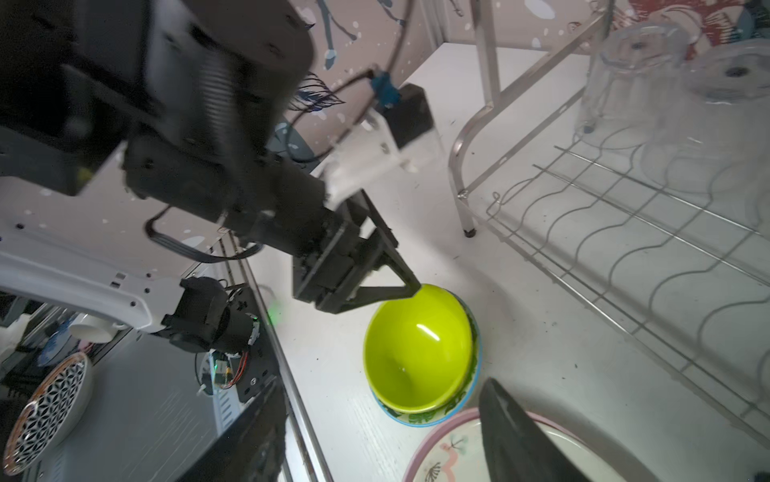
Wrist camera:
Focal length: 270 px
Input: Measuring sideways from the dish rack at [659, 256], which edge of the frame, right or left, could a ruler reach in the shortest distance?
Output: right
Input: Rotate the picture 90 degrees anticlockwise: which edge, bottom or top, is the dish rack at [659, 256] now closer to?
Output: top
